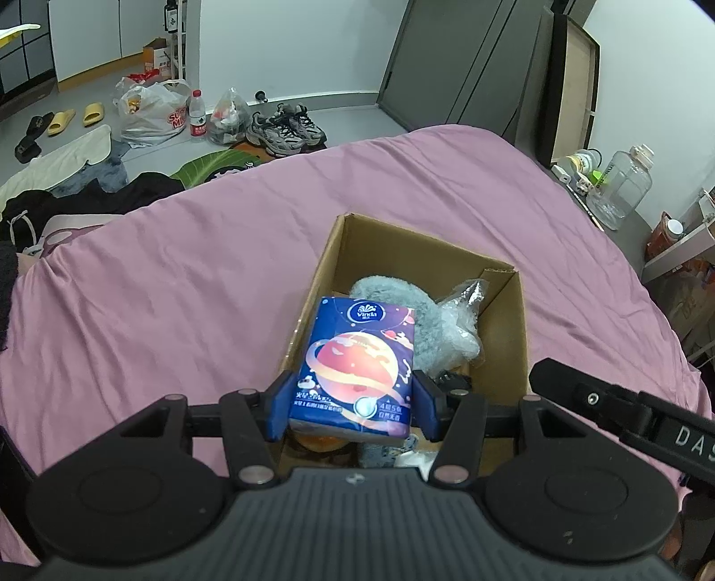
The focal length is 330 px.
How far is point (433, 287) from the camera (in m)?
0.277
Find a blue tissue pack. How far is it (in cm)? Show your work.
Position in the image: (353, 392)
Endpoints: (302, 364), (411, 376)
Apparent size = √((411 − 302)² + (376 − 364)²) = 110 px
True size ≈ 4.6 cm
Distance = focal length × true size / apparent size = 330 × 4.6 / 110 = 13.8 cm
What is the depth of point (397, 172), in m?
0.431
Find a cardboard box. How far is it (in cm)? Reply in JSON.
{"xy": [363, 246], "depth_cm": 26.5}
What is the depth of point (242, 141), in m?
1.083
